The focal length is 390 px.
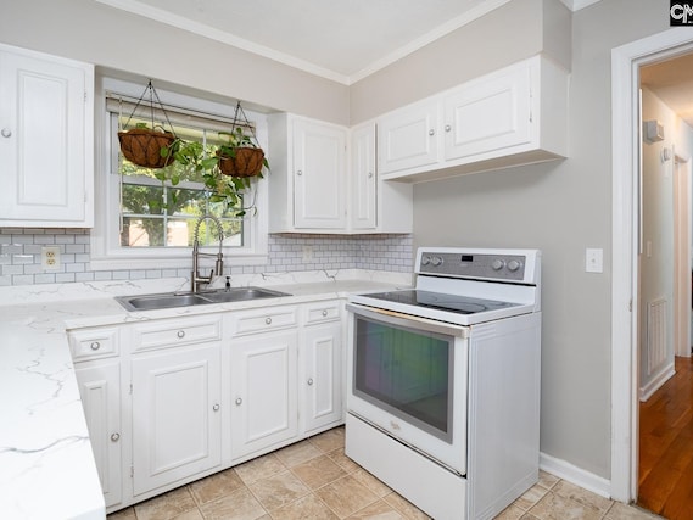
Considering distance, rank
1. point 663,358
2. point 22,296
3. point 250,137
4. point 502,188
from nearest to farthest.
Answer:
point 22,296 < point 502,188 < point 250,137 < point 663,358

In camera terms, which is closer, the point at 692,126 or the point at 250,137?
the point at 250,137

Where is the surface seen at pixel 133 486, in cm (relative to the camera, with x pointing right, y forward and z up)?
(-97, 173, -102)

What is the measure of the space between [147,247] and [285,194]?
923 mm

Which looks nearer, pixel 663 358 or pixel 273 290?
pixel 273 290

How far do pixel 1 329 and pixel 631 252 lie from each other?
2636 mm

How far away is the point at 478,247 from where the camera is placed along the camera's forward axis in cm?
240

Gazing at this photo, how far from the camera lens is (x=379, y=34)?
2.36 metres

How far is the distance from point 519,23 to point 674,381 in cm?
329

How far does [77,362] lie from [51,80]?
1277 mm

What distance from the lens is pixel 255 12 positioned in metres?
2.10

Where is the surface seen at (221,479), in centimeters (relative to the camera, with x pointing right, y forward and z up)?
(-64, 198, -112)

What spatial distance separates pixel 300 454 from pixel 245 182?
5.71 feet

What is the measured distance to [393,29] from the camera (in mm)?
2311

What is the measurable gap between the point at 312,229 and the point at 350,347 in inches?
35.1

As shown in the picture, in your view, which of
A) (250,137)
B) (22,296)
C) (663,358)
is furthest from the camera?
(663,358)

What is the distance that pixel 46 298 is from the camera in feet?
6.33

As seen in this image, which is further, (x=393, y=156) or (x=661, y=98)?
(x=661, y=98)

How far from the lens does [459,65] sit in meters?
2.18

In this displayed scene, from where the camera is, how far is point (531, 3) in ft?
6.18

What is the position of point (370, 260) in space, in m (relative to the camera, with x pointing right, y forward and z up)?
(0.19, 3.21, 0.00)

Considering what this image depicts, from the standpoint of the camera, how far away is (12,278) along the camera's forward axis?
1859mm

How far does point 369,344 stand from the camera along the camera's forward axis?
211 cm
